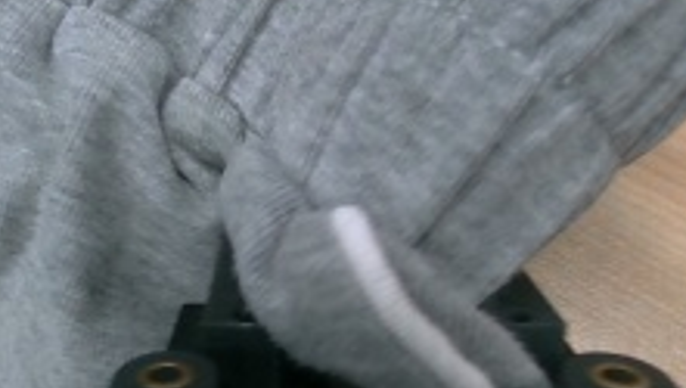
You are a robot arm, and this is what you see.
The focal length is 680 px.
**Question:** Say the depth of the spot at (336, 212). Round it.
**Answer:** roughly 8 centimeters

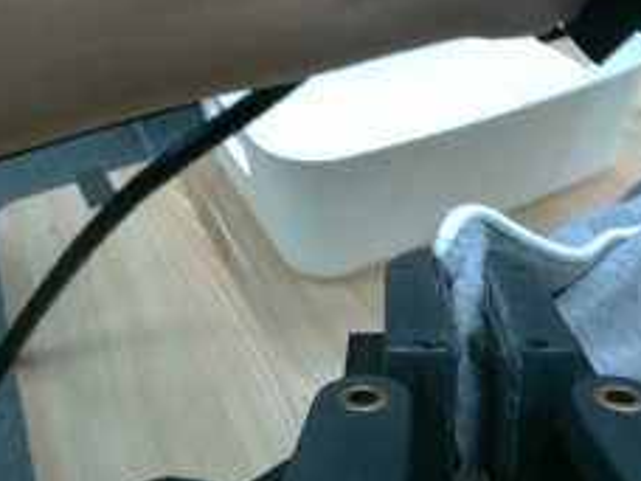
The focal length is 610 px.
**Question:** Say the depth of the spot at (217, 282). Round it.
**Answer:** roughly 39 centimeters

